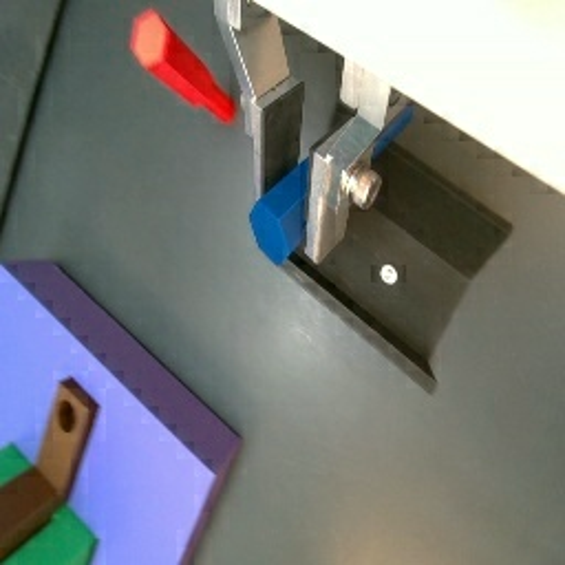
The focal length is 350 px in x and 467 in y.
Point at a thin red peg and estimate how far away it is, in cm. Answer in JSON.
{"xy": [155, 45], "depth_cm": 18.5}
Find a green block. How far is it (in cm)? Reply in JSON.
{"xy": [65, 539], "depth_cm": 26.2}
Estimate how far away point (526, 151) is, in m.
0.06
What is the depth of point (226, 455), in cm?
26.4
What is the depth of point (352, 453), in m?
0.27
